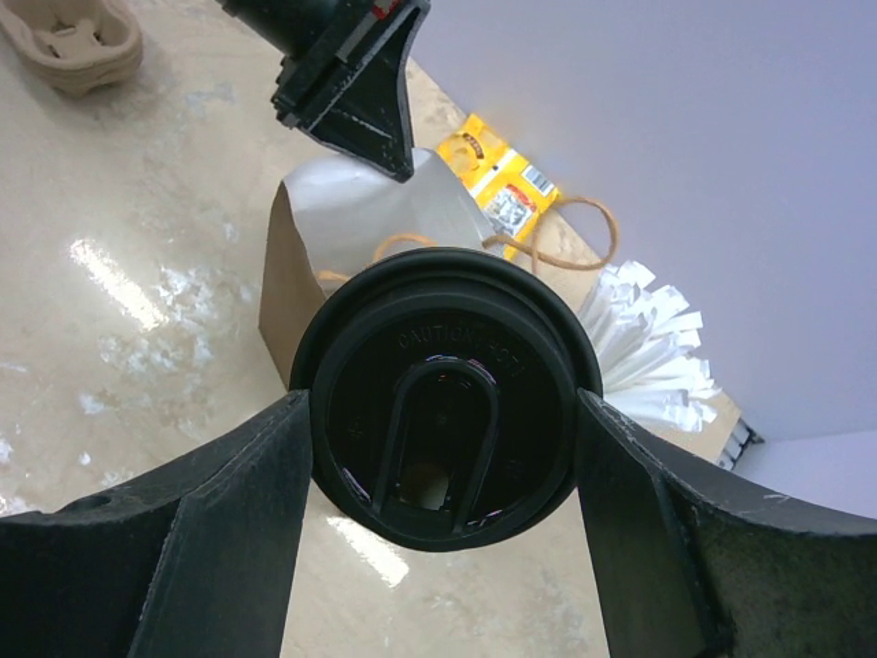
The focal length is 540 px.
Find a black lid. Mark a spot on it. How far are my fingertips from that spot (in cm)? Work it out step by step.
Where the fingertips would meet: at (444, 402), depth ≈ 14.9 cm
Black lid: at (443, 366), depth ≈ 13.8 cm
Ahead = object depth − fingertip depth = 13.8 − 14.9 = -1.1 cm
Right of the fingertips ≈ 0.0 cm
Down from the fingertips ≈ -1.0 cm
Straight-line distance = √(ahead² + right² + down²) = √((-1.1)² + 0.0² + (-1.0)²) = 1.5 cm
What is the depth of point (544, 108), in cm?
65.3
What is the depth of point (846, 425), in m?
0.667
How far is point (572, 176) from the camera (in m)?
0.691
